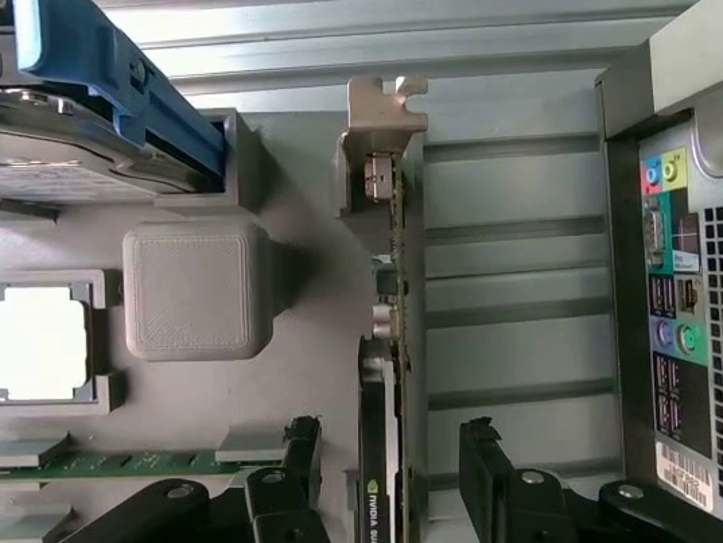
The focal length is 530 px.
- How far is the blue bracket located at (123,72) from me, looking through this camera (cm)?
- 11.2 cm.
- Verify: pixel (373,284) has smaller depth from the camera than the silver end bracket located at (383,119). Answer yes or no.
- No.
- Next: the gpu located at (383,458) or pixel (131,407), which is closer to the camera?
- The gpu located at (383,458).
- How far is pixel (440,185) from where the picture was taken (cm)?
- 25.3 cm.
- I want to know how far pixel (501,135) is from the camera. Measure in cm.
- 25.2 cm.
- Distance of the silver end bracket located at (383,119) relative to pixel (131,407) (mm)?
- 194 mm.
